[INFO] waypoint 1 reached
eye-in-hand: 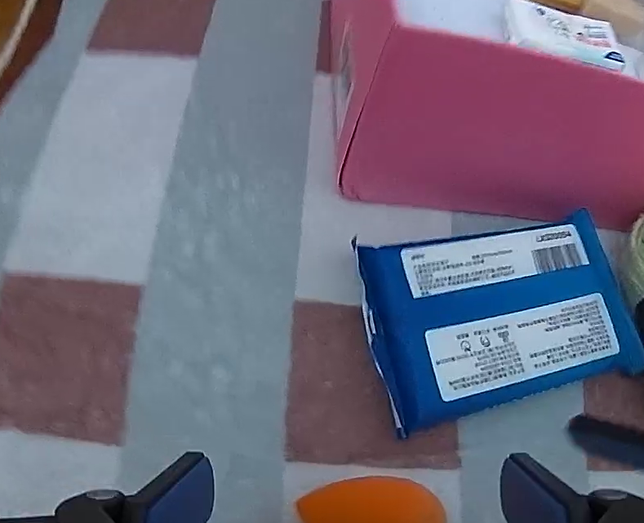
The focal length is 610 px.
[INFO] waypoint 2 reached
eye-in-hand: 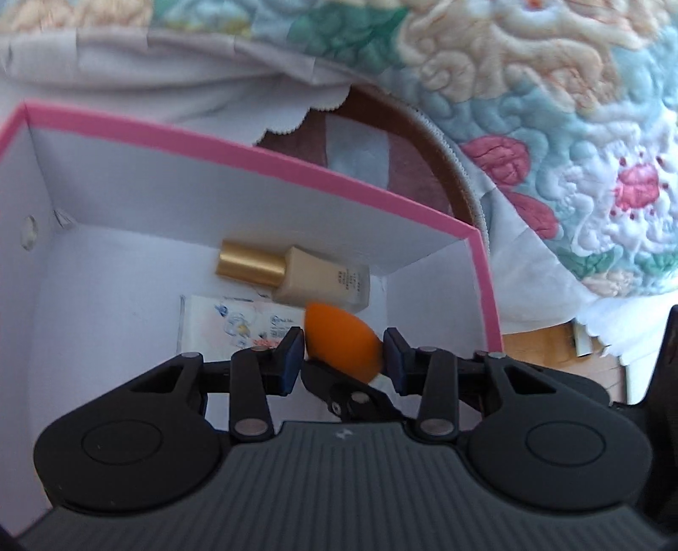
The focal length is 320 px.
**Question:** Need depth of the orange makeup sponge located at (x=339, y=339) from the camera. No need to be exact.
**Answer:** around 14 centimetres

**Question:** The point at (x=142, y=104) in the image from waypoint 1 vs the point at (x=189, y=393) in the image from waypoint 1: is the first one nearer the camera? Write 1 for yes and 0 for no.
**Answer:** 0

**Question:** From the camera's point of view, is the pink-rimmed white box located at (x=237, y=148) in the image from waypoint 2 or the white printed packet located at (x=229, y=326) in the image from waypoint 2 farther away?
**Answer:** the white printed packet

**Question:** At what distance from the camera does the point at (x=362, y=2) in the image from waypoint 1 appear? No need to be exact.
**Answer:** around 24 centimetres

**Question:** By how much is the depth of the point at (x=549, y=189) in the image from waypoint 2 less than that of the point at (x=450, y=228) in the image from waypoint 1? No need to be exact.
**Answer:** 11 centimetres

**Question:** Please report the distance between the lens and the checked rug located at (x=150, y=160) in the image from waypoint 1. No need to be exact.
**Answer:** around 28 centimetres

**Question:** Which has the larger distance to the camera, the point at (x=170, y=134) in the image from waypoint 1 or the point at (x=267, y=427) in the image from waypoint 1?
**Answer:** the point at (x=170, y=134) in the image from waypoint 1

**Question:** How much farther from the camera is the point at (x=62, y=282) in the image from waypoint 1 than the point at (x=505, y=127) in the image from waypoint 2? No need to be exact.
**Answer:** 9 centimetres

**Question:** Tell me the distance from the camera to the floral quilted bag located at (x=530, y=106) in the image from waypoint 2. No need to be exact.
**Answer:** around 13 centimetres

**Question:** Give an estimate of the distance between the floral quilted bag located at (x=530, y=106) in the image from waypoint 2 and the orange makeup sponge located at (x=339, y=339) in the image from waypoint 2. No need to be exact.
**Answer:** around 15 centimetres

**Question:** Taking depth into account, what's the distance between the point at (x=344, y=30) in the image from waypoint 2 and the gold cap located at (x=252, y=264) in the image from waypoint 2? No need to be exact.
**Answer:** around 15 centimetres

